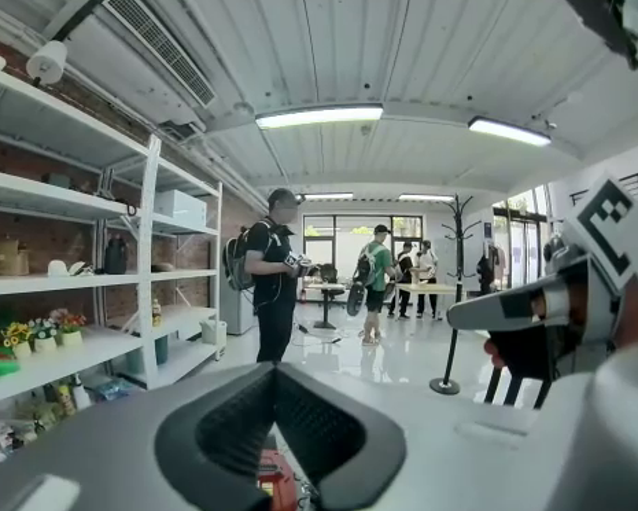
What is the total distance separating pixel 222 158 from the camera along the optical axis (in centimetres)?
242.9

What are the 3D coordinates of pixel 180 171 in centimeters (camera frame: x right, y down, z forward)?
(-101.6, -66.4, 129.6)

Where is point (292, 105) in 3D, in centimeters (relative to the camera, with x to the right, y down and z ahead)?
(-22.1, -163.0, 198.7)

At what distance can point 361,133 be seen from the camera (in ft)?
8.601

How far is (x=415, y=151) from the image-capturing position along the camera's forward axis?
3.007 m

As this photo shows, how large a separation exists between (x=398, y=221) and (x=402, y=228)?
0.694 ft

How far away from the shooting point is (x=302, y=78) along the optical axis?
5.364ft

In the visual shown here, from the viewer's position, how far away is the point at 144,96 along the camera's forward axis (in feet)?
3.610

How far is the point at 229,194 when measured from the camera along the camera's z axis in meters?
3.496

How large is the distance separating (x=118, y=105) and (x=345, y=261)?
5325 mm

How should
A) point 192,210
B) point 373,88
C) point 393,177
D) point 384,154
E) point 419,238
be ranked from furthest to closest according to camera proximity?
point 419,238
point 393,177
point 384,154
point 373,88
point 192,210

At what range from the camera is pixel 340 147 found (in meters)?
2.966

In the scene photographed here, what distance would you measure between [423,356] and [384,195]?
3.899 m

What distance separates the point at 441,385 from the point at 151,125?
359.2 centimetres

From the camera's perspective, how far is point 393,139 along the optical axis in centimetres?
271.9

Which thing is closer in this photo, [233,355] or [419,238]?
[233,355]

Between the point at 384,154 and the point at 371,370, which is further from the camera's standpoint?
the point at 384,154

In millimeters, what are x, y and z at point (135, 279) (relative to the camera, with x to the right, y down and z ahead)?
(-1038, 128, 895)

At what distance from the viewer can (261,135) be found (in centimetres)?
252.4

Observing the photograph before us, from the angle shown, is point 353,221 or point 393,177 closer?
point 393,177

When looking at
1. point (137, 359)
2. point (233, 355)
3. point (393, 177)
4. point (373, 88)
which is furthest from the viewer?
point (393, 177)

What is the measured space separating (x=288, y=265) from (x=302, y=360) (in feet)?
4.558

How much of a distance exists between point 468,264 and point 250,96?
20.265 ft
